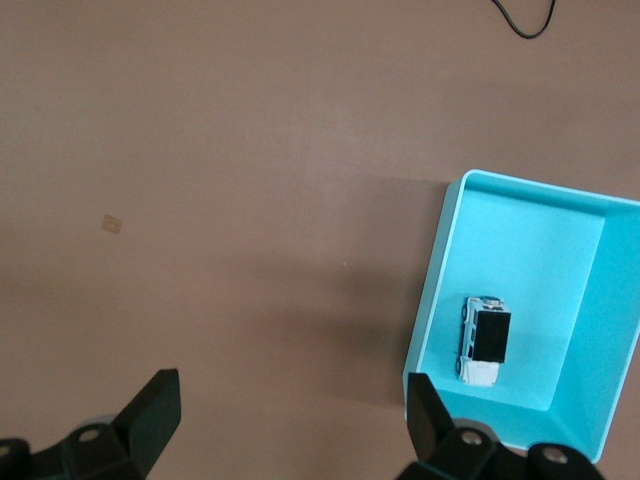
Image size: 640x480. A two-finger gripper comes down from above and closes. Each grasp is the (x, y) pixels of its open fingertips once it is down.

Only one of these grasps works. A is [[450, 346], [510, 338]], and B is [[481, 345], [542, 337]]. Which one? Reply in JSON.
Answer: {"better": "A", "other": "finger_hits_object"}

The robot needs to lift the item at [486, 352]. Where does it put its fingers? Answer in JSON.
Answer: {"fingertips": [[452, 337], [508, 345]]}

